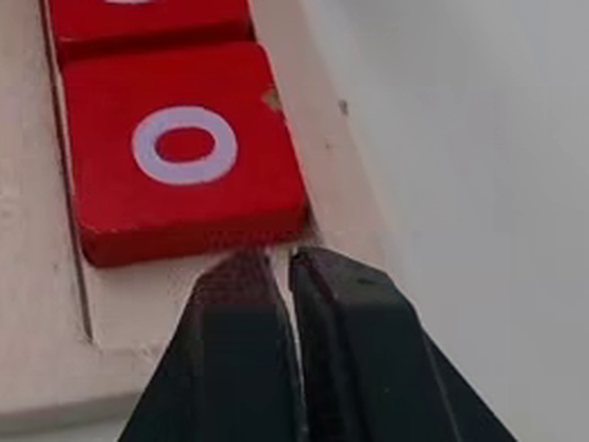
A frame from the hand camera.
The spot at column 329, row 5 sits 16 centimetres from the camera.
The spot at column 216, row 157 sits 12 centimetres from the camera.
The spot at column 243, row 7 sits 14 centimetres from the camera.
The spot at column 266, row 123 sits 13 centimetres from the camera.
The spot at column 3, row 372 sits 11 centimetres from the camera.
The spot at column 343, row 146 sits 14 centimetres from the camera.
